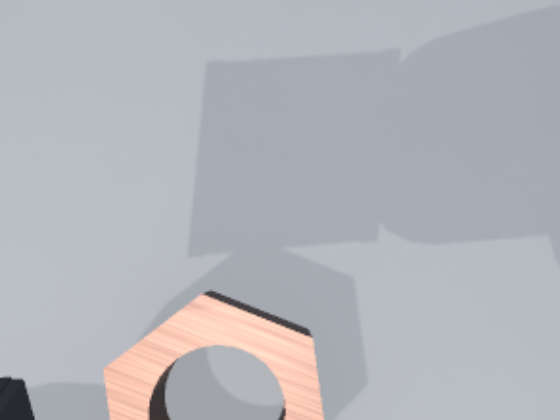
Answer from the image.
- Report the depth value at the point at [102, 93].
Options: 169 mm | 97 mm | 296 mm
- 169 mm
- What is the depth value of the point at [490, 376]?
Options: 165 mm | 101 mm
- 165 mm
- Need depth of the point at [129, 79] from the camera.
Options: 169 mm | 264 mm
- 169 mm
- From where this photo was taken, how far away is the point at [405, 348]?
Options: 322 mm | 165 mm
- 165 mm
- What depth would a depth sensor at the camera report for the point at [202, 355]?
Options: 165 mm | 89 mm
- 165 mm
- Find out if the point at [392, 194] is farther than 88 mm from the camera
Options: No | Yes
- Yes
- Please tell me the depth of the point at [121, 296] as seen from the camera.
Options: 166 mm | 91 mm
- 166 mm
